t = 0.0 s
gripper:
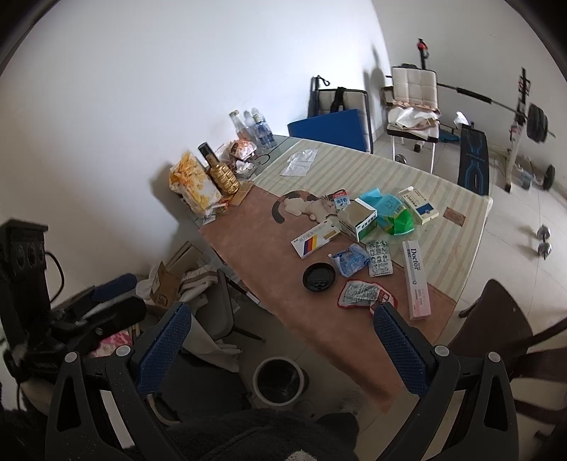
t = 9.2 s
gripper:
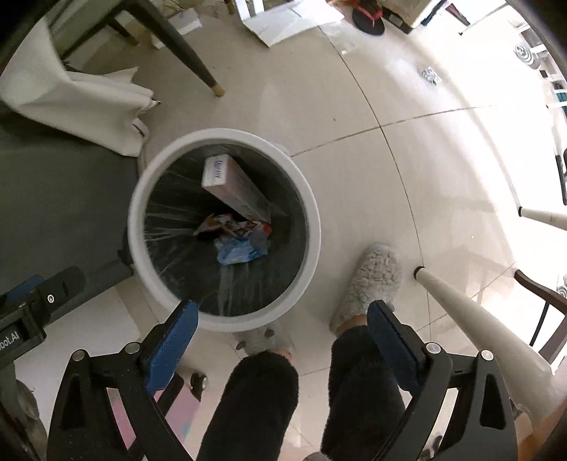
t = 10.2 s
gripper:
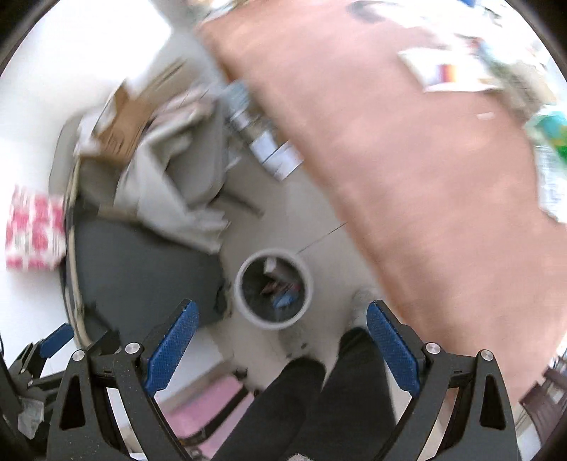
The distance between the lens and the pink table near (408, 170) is 18.1 centimetres.
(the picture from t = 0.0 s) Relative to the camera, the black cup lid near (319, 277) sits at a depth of 59.2 centimetres.
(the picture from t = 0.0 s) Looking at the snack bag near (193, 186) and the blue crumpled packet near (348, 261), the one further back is the snack bag.
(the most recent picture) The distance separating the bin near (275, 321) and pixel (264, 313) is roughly 6.4 centimetres.
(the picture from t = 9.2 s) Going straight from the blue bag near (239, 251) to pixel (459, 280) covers 62.9 centimetres.
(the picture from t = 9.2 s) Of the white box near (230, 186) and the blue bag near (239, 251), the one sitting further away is the blue bag.
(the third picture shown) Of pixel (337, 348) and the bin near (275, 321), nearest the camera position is the bin near (275, 321).
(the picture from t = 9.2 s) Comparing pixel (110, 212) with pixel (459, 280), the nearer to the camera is pixel (110, 212).
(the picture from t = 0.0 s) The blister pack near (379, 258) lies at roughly 55.5 centimetres from the camera.
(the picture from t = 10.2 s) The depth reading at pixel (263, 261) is 71.9 centimetres.
